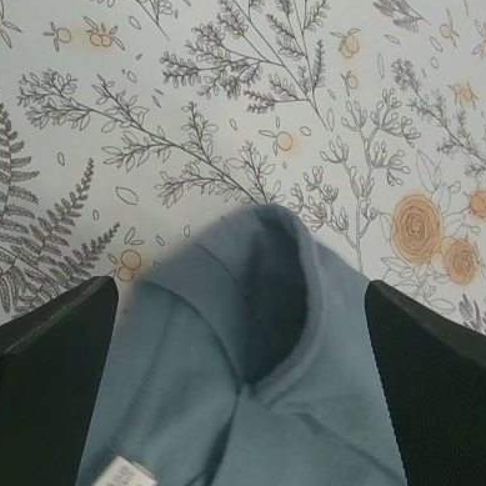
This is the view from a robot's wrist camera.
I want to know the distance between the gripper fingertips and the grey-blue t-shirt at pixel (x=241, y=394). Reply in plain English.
Straight-line range from the fingertips to the grey-blue t-shirt at pixel (x=241, y=394): 9 centimetres.

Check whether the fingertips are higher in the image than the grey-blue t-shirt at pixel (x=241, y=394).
Yes.

